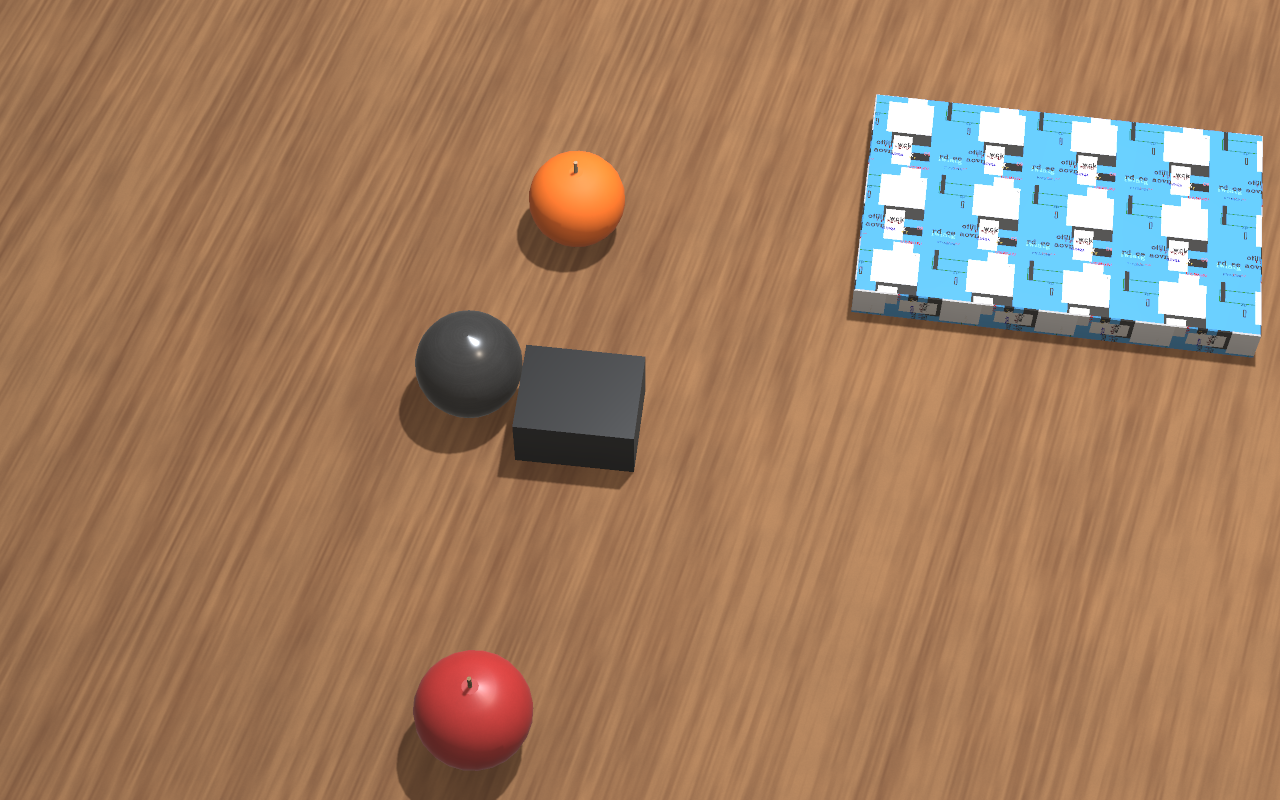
I'd like the distance from the camera to the block at <579, 408>.
152cm.
please estimate depth for point <1067, 177>
163cm.
Is the ball at <468, 364> at less than 200cm from the camera? Write 1 for yes and 0 for no.
1
Does point <429, 701> appear closer to the camera than point <895, 121> in this picture? Write 1 for yes and 0 for no.
1
The ball at <468, 364> is how far from point <429, 701>?
22cm.
